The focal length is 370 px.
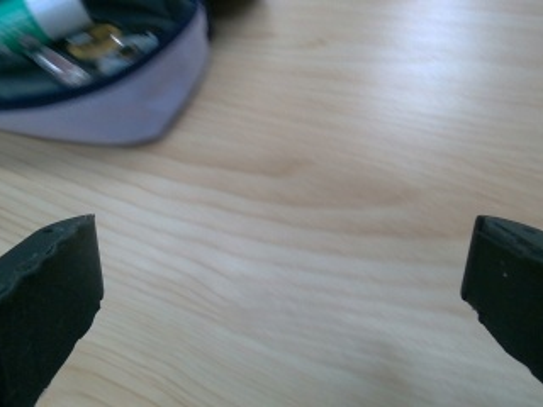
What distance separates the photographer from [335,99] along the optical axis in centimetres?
20.3

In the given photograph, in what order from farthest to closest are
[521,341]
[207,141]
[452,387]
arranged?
1. [207,141]
2. [452,387]
3. [521,341]

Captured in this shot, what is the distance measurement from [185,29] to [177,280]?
121 mm

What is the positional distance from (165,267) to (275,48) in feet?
0.504

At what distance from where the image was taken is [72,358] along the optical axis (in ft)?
0.438

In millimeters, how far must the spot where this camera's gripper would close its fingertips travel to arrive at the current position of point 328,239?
50

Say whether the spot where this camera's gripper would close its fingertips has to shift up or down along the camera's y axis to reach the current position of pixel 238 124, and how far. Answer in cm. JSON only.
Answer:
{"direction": "up", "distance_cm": 4.8}

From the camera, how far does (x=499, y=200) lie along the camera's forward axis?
164 millimetres

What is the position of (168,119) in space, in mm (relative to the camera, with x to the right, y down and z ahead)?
(-55, -45, 194)

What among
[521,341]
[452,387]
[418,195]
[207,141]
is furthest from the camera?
[207,141]

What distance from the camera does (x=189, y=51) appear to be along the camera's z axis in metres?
0.188

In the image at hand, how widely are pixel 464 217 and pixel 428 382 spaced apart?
70 millimetres

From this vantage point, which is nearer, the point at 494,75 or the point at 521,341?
the point at 521,341

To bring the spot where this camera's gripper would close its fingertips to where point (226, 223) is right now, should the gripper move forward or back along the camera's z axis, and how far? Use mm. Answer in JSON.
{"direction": "forward", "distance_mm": 51}

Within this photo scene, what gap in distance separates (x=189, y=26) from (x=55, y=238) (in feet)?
0.476

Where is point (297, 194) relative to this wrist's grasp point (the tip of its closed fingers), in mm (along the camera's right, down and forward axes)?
(10, -11, 58)

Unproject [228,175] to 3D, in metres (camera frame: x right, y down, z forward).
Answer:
(-0.021, -0.014, 0.178)

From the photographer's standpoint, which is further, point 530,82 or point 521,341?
point 530,82

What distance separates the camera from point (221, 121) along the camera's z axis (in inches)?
7.79

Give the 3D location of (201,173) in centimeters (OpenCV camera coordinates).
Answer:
(-3.5, -1.5, 17.9)

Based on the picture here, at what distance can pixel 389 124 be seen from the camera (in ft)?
0.628

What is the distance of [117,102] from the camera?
0.570 feet

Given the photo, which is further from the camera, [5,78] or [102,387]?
[5,78]

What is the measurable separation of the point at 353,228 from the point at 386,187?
0.027 m

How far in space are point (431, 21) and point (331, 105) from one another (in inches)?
3.98

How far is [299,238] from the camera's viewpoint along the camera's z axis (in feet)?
0.519

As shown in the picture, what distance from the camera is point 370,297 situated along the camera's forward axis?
14.3 cm
